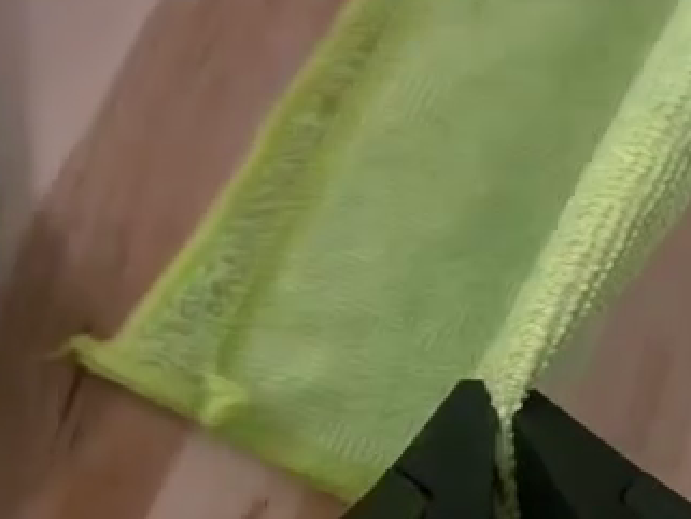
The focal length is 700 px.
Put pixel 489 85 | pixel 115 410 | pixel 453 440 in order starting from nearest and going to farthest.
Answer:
pixel 453 440 < pixel 115 410 < pixel 489 85

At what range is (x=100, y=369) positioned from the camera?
139 millimetres

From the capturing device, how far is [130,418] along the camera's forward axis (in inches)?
5.52

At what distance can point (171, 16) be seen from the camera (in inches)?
5.98

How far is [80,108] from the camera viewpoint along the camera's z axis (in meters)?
0.146

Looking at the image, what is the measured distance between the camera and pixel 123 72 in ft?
0.487

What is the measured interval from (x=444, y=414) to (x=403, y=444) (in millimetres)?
61

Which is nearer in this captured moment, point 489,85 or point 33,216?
point 33,216

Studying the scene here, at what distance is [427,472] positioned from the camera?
0.071 m

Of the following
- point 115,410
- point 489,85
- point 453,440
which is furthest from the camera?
point 489,85

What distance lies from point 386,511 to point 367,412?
8.4 centimetres

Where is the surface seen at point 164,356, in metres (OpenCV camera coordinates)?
(-0.035, 0.019, 0.142)

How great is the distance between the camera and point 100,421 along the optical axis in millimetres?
139

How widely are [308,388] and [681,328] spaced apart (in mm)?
98

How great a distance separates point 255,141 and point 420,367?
0.060m

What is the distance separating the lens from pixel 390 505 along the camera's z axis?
6.4 centimetres

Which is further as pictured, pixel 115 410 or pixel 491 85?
pixel 491 85

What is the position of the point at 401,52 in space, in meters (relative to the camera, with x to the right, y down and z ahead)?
(0.013, -0.047, 0.161)

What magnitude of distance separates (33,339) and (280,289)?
47 mm

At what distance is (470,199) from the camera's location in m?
0.159

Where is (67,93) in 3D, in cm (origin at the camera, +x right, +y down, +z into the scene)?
(-5.3, -3.2, 14.5)

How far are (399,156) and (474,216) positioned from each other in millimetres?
22

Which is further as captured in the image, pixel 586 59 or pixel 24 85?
pixel 586 59
